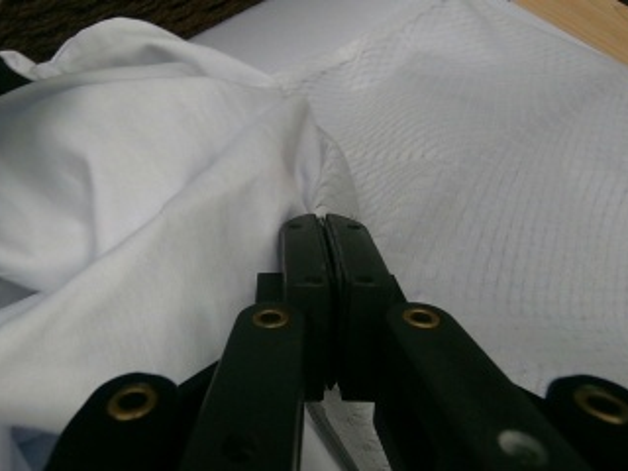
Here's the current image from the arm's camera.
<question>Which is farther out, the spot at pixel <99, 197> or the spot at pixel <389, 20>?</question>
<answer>The spot at pixel <389, 20></answer>
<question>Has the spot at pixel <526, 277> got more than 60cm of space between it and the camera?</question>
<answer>Nope</answer>
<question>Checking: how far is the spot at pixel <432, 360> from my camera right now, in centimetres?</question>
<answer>6.4cm</answer>
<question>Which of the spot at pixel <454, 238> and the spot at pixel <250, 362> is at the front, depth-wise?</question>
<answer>The spot at pixel <250, 362></answer>
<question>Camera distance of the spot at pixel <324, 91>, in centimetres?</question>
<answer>27.1cm</answer>
